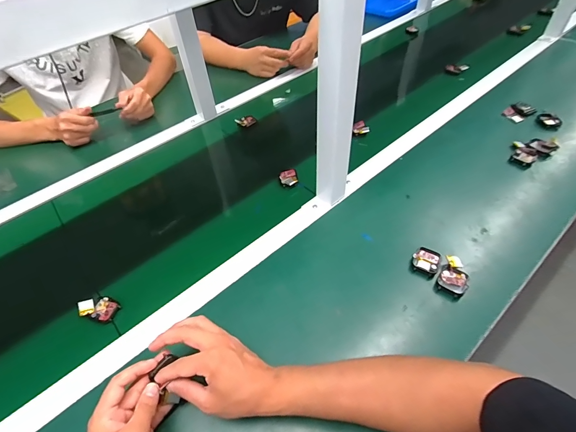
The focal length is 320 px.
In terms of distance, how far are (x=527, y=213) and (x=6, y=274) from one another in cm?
96.1

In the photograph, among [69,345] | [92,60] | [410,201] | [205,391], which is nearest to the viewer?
[205,391]

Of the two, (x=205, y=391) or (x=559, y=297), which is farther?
(x=559, y=297)

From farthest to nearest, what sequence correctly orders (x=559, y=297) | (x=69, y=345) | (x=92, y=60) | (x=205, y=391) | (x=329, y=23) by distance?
(x=559, y=297), (x=92, y=60), (x=69, y=345), (x=329, y=23), (x=205, y=391)

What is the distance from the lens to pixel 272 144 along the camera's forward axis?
1.070 m

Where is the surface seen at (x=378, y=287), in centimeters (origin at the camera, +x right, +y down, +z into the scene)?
(13.3, 10.6, 48.8)

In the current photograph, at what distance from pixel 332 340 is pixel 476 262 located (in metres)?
0.256

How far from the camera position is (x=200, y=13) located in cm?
100.7

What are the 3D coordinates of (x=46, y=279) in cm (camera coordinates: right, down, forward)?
(-52.7, 13.9, 68.3)

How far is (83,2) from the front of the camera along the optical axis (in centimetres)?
23.9

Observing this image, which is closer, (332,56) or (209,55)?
(332,56)

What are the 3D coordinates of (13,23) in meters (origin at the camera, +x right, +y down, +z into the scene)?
(-0.192, -0.135, 0.218)

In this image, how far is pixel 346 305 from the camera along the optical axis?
18.40 inches

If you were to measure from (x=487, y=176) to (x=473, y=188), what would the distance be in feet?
0.120

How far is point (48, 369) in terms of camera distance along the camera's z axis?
0.450 meters

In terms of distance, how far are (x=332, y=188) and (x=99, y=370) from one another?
449mm

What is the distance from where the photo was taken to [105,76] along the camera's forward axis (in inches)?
37.38

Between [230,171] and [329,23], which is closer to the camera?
[329,23]

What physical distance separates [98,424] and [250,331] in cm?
19.6

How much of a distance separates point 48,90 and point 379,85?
1488 millimetres

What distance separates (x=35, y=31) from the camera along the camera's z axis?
0.230 meters

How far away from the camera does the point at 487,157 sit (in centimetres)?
62.1

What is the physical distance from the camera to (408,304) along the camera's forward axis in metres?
0.471
